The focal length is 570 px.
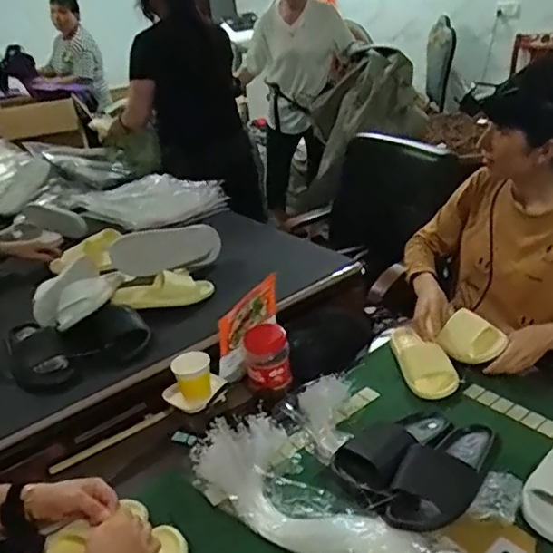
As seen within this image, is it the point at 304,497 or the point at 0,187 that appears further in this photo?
the point at 0,187

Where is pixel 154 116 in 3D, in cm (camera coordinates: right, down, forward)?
(-44.3, -58.1, 206.4)

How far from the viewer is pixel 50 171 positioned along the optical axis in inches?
73.80

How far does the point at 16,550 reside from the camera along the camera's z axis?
83.5 centimetres

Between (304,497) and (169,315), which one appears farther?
(169,315)

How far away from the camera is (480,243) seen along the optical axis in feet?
4.108

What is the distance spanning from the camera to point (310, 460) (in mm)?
983

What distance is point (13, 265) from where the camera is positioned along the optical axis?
140.7 cm

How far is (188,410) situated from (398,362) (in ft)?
1.380

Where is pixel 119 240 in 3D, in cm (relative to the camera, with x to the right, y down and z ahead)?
(-36.1, -8.2, 130.3)

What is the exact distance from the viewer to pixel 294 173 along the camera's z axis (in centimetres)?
281.5

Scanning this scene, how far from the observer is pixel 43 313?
3.636 ft

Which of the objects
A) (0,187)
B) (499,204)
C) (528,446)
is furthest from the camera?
(0,187)

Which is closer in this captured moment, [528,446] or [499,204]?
[528,446]

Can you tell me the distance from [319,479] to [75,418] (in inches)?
17.63

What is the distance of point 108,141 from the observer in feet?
7.121

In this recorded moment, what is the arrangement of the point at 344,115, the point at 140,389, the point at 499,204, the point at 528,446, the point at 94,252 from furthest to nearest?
the point at 344,115, the point at 94,252, the point at 499,204, the point at 140,389, the point at 528,446

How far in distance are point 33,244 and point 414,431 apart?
42.17 inches

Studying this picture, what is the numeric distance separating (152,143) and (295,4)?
846 mm

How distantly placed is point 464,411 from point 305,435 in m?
0.302

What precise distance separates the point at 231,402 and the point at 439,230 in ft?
2.136

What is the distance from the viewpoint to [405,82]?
2.288m

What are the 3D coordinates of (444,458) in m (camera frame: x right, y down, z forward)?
(0.248, 0.268, 0.838)
